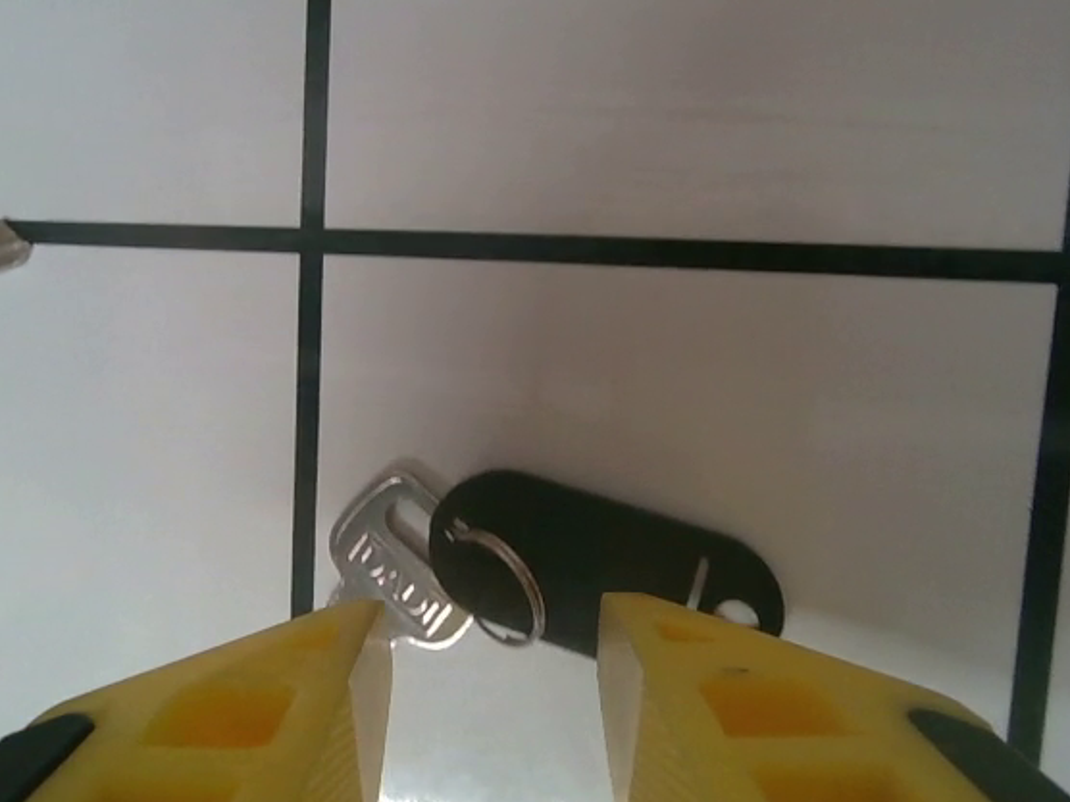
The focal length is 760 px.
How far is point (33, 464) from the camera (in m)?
0.133
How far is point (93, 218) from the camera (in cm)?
12.5
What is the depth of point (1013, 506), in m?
0.093
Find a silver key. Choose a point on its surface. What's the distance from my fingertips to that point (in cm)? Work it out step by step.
Where the fingertips would meet: at (493, 634), depth ~ 9.3 cm
Silver key: at (382, 568), depth ~ 11.6 cm
Forward = object depth - fingertip depth = 11.6 - 9.3 = 2.3 cm
Right of the fingertips ~ -1.7 cm
Down from the fingertips ~ -0.2 cm
Straight-line distance = sqrt(forward**2 + right**2 + down**2) = sqrt(2.3**2 + (-1.7)**2 + (-0.2)**2) = 2.9 cm
